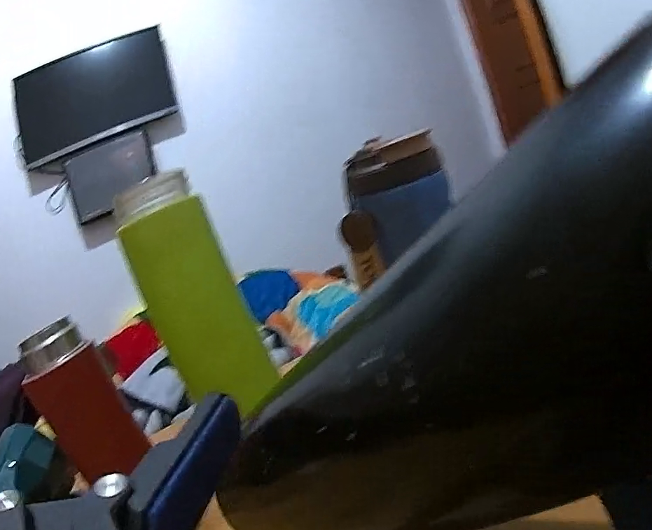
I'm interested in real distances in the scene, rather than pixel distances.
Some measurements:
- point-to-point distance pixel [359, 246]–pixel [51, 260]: 1.8 m.
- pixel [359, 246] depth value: 0.3 m.
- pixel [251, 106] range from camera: 1.9 m.
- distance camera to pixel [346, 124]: 2.1 m.
